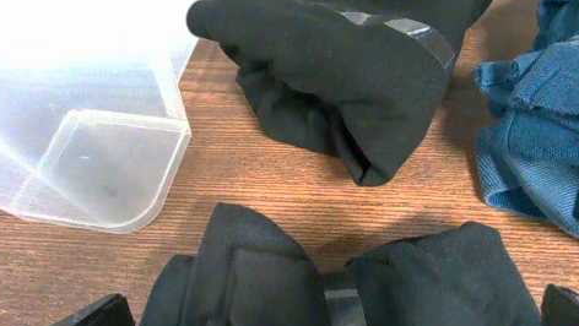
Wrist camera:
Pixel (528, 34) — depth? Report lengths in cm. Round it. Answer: 27 cm
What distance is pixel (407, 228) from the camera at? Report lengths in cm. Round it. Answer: 20 cm
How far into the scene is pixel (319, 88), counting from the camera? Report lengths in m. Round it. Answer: 0.19 m
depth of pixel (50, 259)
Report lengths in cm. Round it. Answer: 21 cm
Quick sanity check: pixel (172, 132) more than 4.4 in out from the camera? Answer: yep
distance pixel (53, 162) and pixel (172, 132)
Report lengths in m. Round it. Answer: 0.07 m
